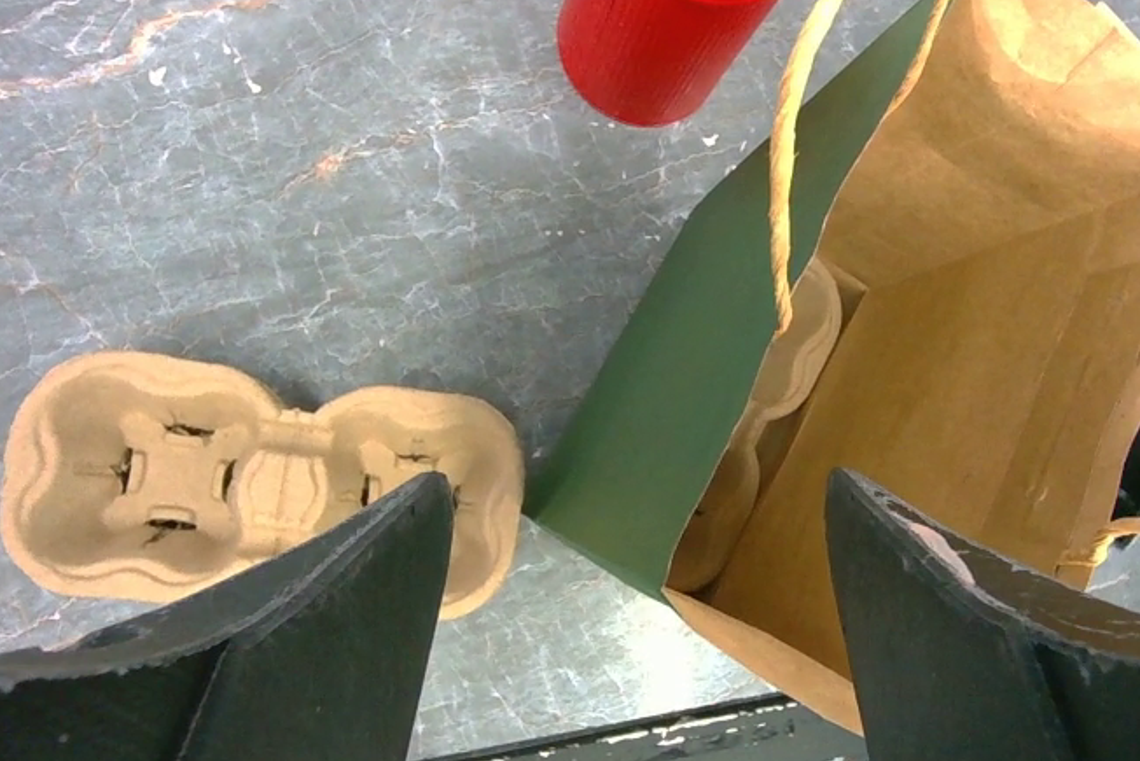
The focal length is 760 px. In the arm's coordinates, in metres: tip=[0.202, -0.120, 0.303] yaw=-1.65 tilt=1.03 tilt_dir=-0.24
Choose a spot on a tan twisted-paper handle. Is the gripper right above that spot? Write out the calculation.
Tan twisted-paper handle: pixel (789, 83)
Where the gripper would land: (515, 490)
Offset right in the image: about 0.017 m
Offset up in the image: about 0.068 m
Image right, in the arm's axes = (cos(yaw), sin(yaw)) = (cos(-1.65), sin(-1.65)) = (-0.079, -0.997)
Image up, in the arm's axes = (-sin(yaw), cos(yaw)) = (0.997, -0.079)
Move = offset right * image right + offset up * image up = 0.017 * (-0.079, -0.997) + 0.068 * (0.997, -0.079) = (0.066, -0.022) m
Goal = tip + move = (0.202, -0.120) + (0.066, -0.022) = (0.268, -0.142) m
Distance to move = sqrt(0.066^2 + (-0.022)^2) = 0.070 m
Lined up (within 0.02 m)? 0.070 >= 0.02, so no
